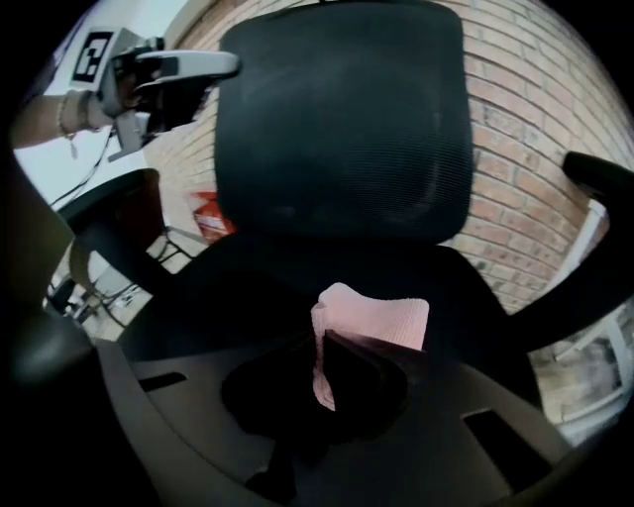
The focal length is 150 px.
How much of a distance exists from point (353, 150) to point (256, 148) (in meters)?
0.163

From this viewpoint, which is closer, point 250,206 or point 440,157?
point 440,157

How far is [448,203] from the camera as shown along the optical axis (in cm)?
20.3

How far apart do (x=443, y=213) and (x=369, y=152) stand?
16.8 centimetres

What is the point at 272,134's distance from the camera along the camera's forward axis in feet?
0.673

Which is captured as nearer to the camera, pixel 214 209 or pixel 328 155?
pixel 328 155

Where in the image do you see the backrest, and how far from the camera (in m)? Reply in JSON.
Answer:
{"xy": [348, 119], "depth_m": 0.189}

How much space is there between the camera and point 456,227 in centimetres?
22.9

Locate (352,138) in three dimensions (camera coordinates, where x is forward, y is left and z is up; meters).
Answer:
(0.198, -0.051, 0.178)

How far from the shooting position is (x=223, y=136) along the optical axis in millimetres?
210

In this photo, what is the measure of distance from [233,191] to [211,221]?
0.377 m

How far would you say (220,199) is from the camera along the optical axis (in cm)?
27.9

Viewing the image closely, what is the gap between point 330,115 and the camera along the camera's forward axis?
19.0 cm

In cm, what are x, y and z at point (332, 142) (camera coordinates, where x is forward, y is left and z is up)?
(20.4, -2.1, 17.2)

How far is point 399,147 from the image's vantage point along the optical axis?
0.189 metres

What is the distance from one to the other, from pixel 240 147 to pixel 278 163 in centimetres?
8.5

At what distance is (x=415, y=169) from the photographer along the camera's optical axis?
19.4cm

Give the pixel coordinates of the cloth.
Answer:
[370,318]

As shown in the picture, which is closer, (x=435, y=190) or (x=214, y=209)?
(x=435, y=190)
